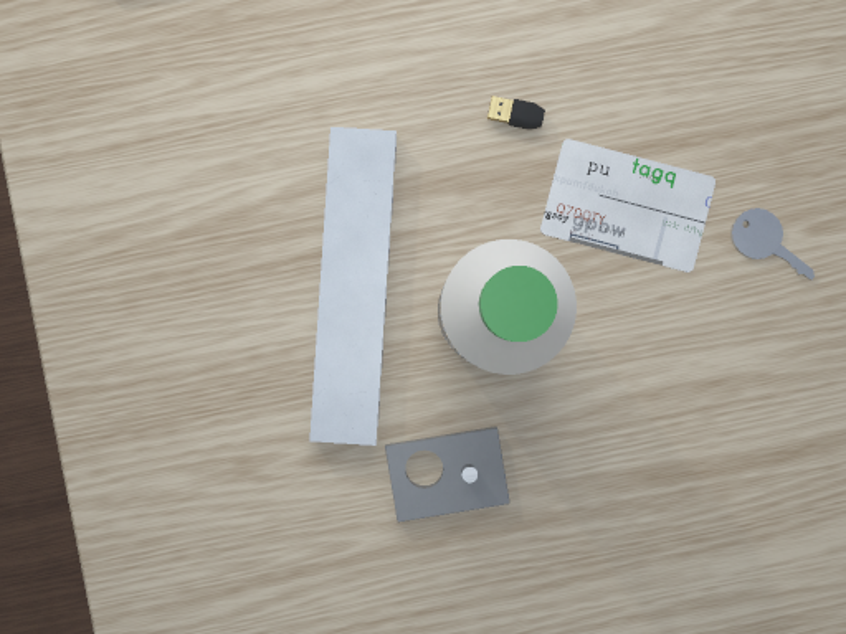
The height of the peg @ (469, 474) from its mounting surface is 1.1 centimetres.
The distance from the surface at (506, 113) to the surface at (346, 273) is 12.2 centimetres.
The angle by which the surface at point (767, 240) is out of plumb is 90°.
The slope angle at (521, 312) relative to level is 0°.
